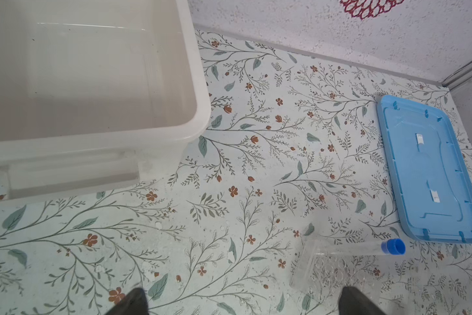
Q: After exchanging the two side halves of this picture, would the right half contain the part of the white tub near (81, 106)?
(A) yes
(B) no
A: (A) yes
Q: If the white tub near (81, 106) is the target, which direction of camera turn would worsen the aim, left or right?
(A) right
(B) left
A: (A) right
